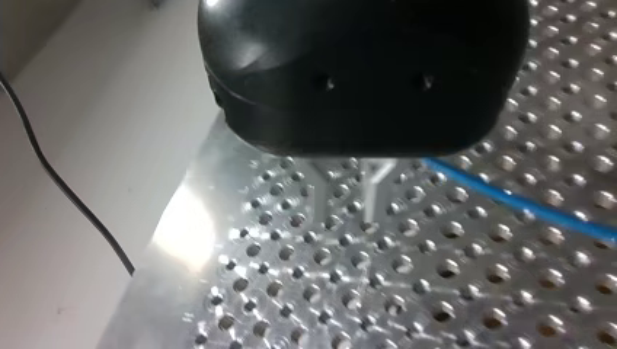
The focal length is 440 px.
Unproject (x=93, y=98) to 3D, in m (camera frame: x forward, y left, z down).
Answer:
(1.798, 0.883, -0.348)

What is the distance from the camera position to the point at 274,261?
0.234m

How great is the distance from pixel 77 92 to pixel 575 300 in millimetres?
2060

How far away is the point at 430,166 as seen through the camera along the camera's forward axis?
0.775 ft

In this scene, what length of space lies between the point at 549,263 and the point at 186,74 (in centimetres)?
165.4

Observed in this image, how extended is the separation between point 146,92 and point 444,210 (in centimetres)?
167.0

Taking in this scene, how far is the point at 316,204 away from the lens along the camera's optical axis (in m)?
0.247

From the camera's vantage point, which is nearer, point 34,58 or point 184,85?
point 184,85

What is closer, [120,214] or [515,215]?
[515,215]

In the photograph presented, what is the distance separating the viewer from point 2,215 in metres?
1.449

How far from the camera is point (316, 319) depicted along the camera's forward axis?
0.209 meters

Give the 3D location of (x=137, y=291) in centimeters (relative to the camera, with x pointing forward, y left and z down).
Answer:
(25.0, 9.8, 6.1)

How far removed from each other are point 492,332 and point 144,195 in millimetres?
1282

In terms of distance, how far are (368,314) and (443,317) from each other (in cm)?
3.3

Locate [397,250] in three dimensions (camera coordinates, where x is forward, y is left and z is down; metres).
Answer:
(0.215, -0.042, 0.033)

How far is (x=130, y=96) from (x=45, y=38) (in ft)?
3.332

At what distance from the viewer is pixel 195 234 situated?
0.859 feet

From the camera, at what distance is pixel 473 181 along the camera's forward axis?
0.222 meters

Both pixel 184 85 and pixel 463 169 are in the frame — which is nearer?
pixel 463 169

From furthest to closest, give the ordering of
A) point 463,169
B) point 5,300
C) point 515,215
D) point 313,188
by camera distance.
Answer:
point 5,300 → point 313,188 → point 463,169 → point 515,215

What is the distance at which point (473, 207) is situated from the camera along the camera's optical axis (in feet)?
0.705

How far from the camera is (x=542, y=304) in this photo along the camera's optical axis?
182 millimetres

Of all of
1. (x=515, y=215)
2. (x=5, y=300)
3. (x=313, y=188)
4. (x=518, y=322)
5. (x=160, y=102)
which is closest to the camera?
(x=518, y=322)
